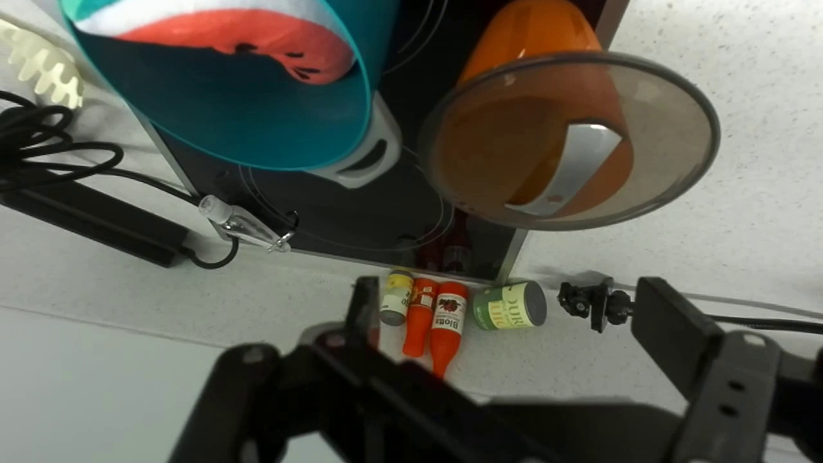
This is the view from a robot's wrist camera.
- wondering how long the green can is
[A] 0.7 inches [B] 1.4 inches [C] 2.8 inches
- [C]
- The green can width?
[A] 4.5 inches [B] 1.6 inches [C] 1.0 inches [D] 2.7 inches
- [B]
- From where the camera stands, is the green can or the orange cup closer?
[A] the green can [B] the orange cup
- [B]
